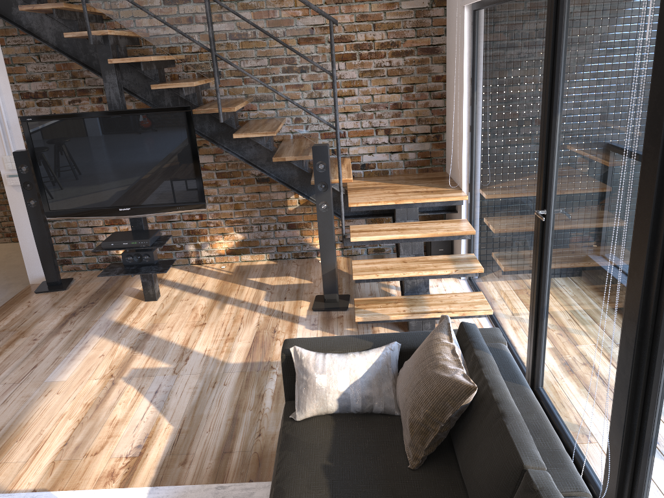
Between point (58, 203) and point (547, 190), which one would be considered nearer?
point (547, 190)

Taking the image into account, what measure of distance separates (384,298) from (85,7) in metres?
2.73

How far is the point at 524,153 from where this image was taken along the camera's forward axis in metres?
3.06

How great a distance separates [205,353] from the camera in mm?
3760

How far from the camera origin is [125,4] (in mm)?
3745

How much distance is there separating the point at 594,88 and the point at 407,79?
9.03ft

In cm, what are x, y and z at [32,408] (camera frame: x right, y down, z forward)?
(-171, 86, 329)

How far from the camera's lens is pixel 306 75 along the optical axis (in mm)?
3884

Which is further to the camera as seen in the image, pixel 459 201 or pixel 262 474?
pixel 459 201

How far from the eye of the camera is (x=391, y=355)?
244 cm

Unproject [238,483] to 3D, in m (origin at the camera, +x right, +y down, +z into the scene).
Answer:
(-0.42, 1.02, 2.59)

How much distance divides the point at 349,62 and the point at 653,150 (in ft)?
11.2

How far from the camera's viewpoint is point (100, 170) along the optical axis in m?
4.14

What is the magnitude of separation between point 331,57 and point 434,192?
1279 millimetres

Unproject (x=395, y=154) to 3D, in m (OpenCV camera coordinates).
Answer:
(0.55, -0.91, 5.02)

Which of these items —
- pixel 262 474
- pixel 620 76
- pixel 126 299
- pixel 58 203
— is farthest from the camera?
pixel 126 299

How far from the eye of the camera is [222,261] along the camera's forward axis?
538cm

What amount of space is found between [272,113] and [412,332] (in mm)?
2060

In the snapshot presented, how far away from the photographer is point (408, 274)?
3.88 metres

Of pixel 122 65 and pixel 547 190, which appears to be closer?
pixel 547 190

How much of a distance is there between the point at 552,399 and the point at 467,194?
6.37 ft

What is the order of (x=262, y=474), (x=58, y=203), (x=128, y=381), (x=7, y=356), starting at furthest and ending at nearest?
(x=58, y=203) → (x=7, y=356) → (x=128, y=381) → (x=262, y=474)

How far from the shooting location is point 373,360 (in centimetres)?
240
